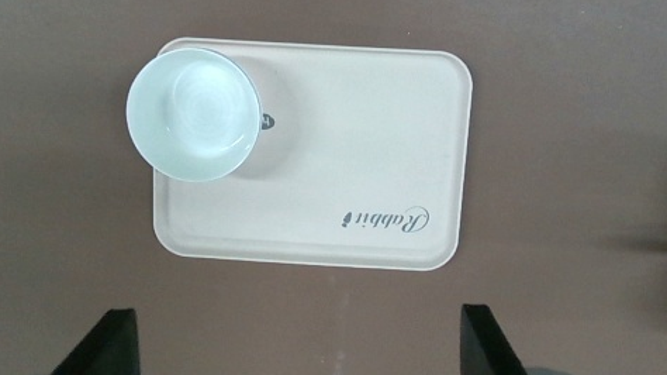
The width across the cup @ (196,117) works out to 4.7 in.
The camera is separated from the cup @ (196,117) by 20.6 in.
